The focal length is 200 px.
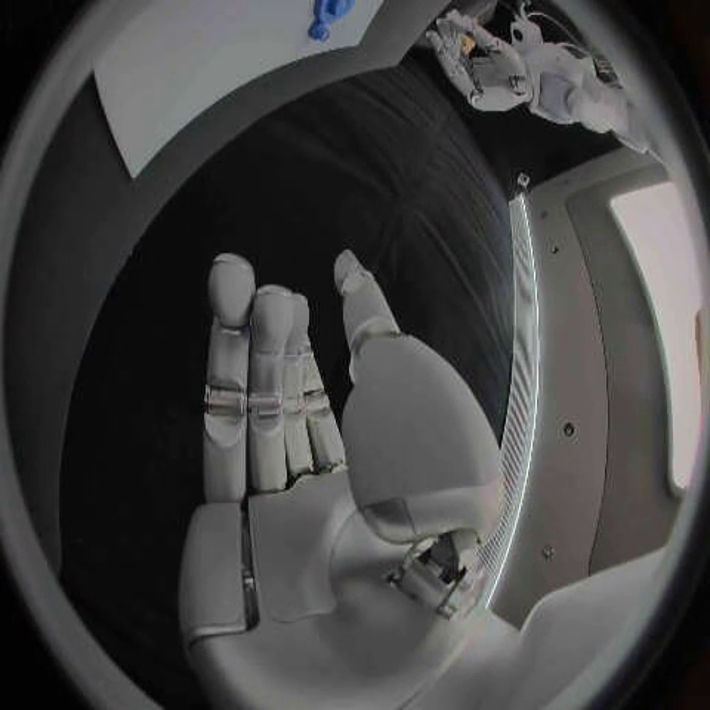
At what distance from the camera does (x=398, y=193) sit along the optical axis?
846 millimetres

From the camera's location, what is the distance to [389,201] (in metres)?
0.812

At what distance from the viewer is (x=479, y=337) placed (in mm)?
1103

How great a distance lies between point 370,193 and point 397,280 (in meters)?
0.336

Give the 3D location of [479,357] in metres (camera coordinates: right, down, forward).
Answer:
(0.819, 0.016, 1.086)

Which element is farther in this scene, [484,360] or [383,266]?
[484,360]

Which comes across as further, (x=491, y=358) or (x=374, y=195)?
(x=491, y=358)

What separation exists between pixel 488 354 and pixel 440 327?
1.881 ft

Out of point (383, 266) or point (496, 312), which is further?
point (496, 312)

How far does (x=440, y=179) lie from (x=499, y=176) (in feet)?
6.908

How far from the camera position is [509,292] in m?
1.512

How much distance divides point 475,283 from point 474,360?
42.9 cm

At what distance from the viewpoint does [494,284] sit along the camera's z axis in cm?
131.9

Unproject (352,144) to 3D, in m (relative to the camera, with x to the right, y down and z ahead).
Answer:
(0.018, -0.782, 0.729)

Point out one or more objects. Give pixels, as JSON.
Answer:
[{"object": "board", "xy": [193, 76]}]

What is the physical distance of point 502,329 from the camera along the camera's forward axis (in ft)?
4.307

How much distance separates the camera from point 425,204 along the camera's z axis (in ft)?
3.089

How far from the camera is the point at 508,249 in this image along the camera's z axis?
5.455ft
